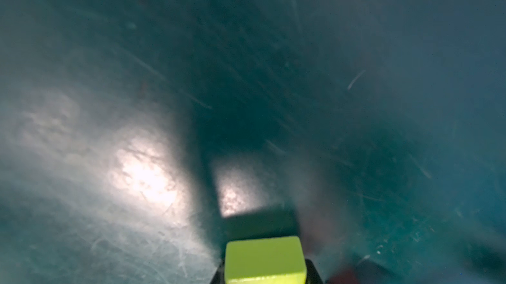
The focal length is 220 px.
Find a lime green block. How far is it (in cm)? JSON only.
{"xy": [265, 263], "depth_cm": 8.1}
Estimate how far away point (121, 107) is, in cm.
5.7
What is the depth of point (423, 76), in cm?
6.6
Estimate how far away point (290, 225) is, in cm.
9.0
